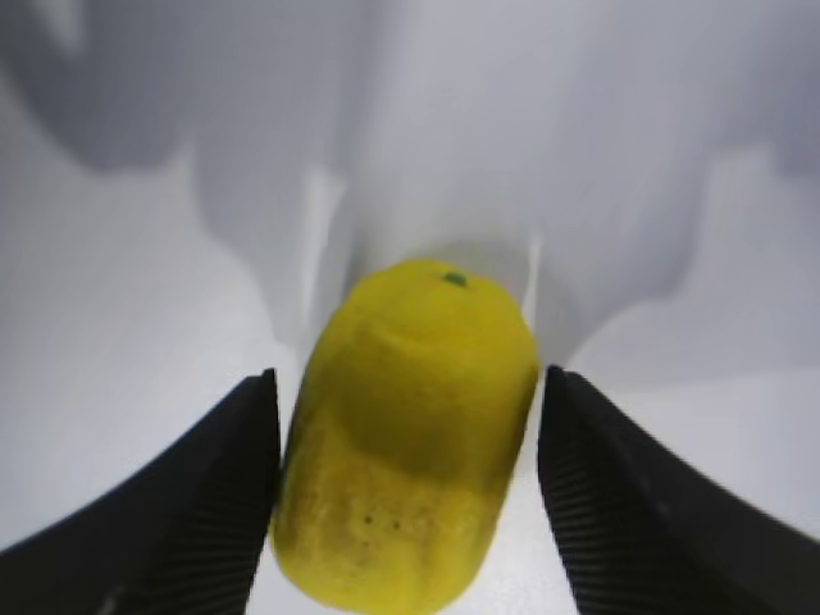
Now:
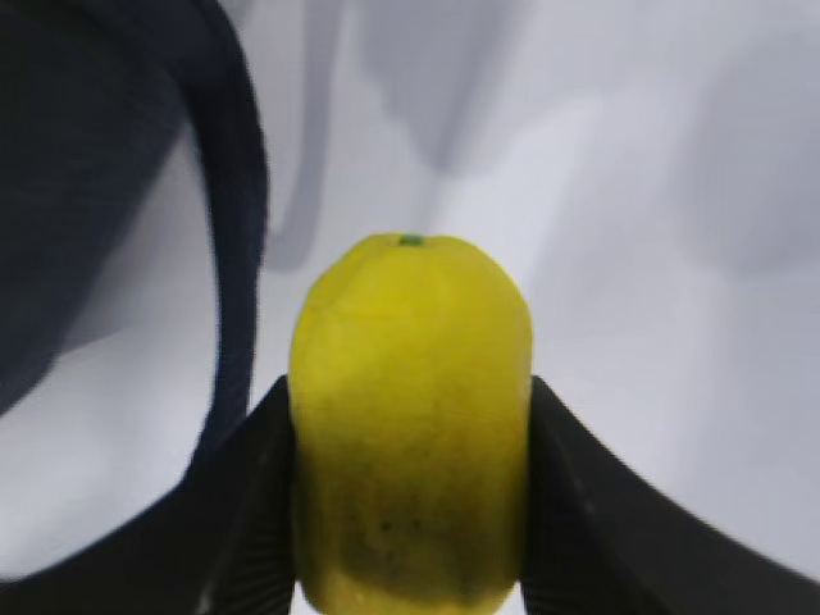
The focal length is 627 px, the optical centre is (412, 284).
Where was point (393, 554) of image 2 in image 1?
moved
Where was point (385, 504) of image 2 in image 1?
moved
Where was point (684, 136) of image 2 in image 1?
out of view
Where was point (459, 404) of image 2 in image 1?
moved
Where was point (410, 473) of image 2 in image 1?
moved
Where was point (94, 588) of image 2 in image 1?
on the gripper
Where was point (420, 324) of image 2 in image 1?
moved
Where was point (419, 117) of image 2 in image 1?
out of view
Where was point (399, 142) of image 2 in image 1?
out of view
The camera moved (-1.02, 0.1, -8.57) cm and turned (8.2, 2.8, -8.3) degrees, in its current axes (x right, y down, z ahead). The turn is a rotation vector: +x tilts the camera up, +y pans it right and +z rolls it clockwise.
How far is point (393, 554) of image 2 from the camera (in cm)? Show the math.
In image 1: it moved, so can't triangulate
Depth ≈ 8.9 cm
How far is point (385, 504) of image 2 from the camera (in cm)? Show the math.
In image 1: it moved, so can't triangulate
Depth ≈ 8.9 cm
